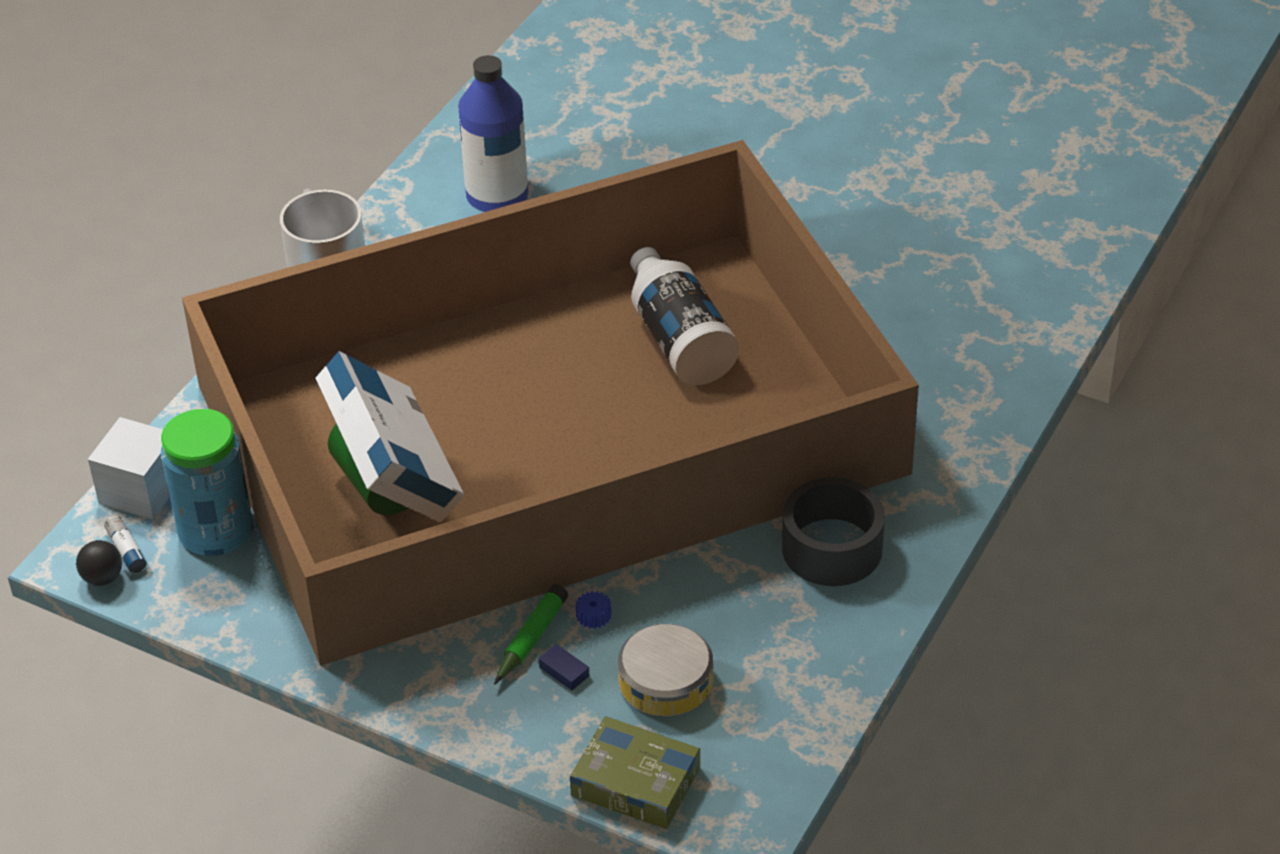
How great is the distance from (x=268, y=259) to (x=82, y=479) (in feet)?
1.582

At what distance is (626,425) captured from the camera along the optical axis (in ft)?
8.530

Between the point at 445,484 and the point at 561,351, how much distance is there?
0.338m

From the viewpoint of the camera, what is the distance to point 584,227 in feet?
8.873

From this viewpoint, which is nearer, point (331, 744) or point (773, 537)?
point (773, 537)

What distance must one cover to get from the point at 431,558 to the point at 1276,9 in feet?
4.318

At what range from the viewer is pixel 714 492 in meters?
2.450

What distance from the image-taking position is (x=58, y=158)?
3.979 m

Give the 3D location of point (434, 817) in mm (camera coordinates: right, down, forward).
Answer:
(-241, 458, 3093)

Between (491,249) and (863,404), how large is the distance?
451 mm

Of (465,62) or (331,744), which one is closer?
(331,744)

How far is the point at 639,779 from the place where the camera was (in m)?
2.259

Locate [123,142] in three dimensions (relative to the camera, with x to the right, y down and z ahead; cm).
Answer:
(-78.4, -43.2, 400.4)

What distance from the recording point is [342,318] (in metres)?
2.656

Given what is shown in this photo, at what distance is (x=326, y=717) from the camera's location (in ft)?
7.752

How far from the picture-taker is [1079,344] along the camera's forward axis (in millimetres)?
2674

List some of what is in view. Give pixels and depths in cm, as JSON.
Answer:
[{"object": "block", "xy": [564, 667], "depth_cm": 236.9}]

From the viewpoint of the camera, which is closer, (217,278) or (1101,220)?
(1101,220)
